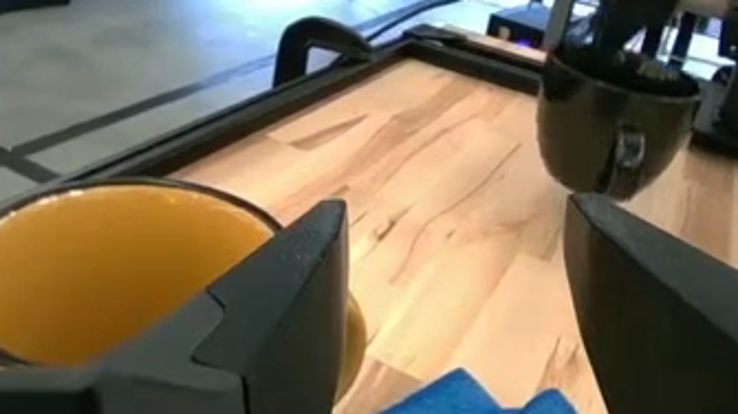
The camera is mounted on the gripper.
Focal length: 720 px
**Is 500 millimetres more than the distance from the fingertips to the yellow mug? Reply YES or NO.**
YES

